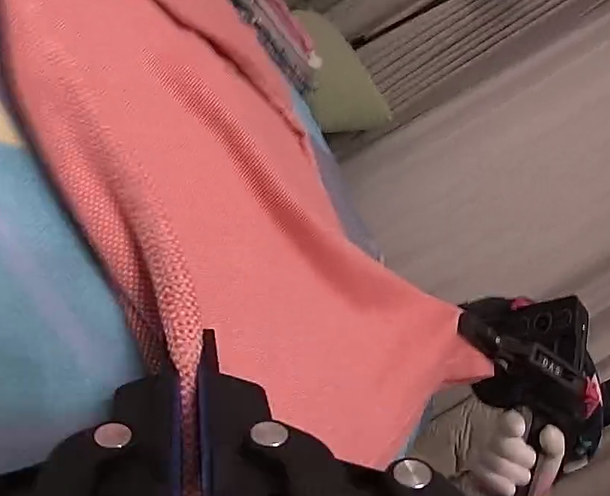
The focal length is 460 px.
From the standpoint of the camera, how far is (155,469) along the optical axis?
72 mm

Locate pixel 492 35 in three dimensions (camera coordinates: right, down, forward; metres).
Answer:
(0.711, -0.725, 1.431)

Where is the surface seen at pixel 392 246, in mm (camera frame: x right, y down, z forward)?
(297, -4, 1533)

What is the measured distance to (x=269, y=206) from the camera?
0.241 metres

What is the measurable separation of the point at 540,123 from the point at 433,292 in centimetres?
66.9

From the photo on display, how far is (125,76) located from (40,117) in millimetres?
66

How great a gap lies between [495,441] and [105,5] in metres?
0.449

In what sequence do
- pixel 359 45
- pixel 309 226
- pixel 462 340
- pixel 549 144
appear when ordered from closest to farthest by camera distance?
pixel 309 226, pixel 462 340, pixel 549 144, pixel 359 45

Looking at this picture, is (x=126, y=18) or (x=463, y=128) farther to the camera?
(x=463, y=128)

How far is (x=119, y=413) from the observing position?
85 millimetres

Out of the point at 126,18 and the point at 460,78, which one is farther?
the point at 460,78

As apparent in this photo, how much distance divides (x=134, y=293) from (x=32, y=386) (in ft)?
0.139

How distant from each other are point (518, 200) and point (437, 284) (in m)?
0.382

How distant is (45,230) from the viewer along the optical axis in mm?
115

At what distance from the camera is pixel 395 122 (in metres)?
1.572

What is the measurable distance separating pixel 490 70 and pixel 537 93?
0.189m

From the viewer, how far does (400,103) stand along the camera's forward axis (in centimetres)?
155.0

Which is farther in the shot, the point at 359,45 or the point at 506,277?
the point at 359,45

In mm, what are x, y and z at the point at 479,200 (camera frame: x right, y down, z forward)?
(583, -145, 1440)

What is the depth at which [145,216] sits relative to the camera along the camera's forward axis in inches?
5.04

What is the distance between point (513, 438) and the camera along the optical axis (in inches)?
14.28

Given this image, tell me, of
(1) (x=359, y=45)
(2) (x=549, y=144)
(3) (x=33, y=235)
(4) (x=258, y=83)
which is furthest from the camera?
(1) (x=359, y=45)

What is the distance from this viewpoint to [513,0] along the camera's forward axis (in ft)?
4.582
